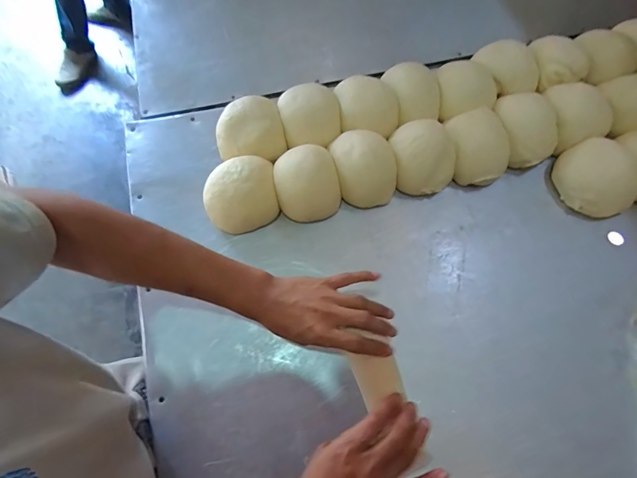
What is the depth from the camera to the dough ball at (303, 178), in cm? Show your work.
Edges: (307, 144), (307, 222)
Real span parallel to the image plane ≈ 11.5 cm
Span in pixels = 222 − 144 = 78 px
Focal length ≈ 350 px
Distance = focal length × real span ÷ span in pixels = 350 × 11.5 ÷ 78 = 51.6 cm
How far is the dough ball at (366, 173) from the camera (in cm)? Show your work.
Edges: (362, 129), (362, 208)
Real span parallel to the image plane ≈ 11.8 cm
Span in pixels = 208 − 129 = 79 px
Distance = focal length × real span ÷ span in pixels = 350 × 11.8 ÷ 79 = 52.3 cm
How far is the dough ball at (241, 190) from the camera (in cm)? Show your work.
Edges: (240, 156), (240, 234)
Real span parallel to the image plane ≈ 11.4 cm
Span in pixels = 234 − 156 = 78 px
Distance = focal length × real span ÷ span in pixels = 350 × 11.4 ÷ 78 = 51.2 cm
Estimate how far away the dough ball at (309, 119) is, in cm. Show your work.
Edges: (309, 82), (309, 144)
Real span parallel to the image plane ≈ 9.5 cm
Span in pixels = 144 − 82 = 62 px
Distance = focal length × real span ÷ span in pixels = 350 × 9.5 ÷ 62 = 53.6 cm
